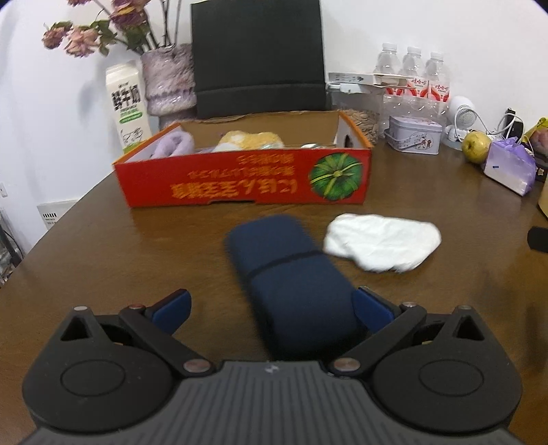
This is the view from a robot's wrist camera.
the spot at pixel (404, 326) vs the spot at pixel (226, 183) nearer	The spot at pixel (404, 326)
viewer distance to the spot at pixel (480, 138)	36.1cm
the spot at pixel (462, 330) camera range	7.4cm
